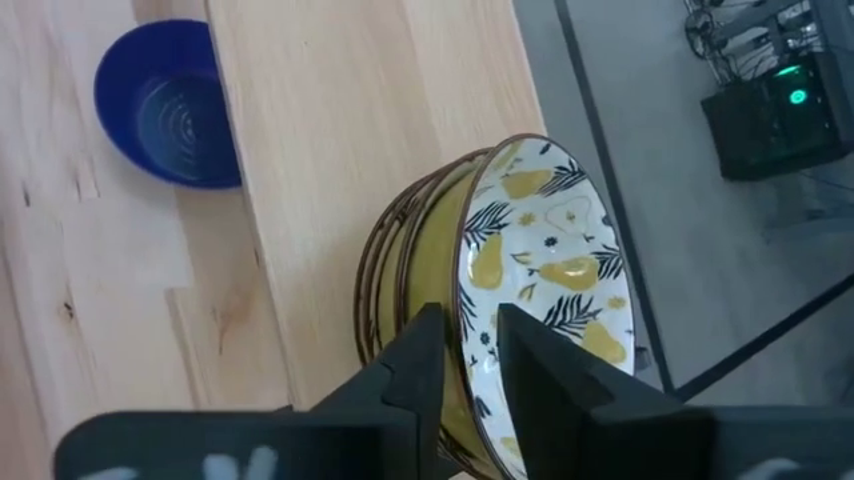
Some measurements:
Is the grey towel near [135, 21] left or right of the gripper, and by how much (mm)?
This image doesn't seem to have a grey towel in it.
